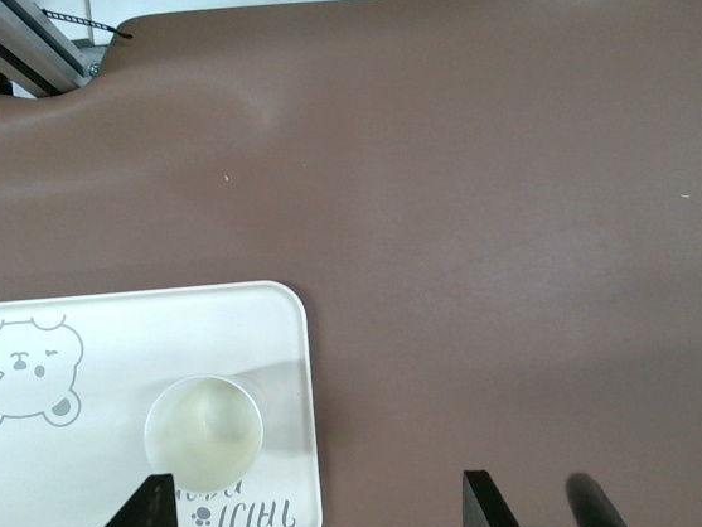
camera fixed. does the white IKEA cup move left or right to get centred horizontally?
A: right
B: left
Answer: A
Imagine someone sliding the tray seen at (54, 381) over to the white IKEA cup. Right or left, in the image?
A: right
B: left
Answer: A
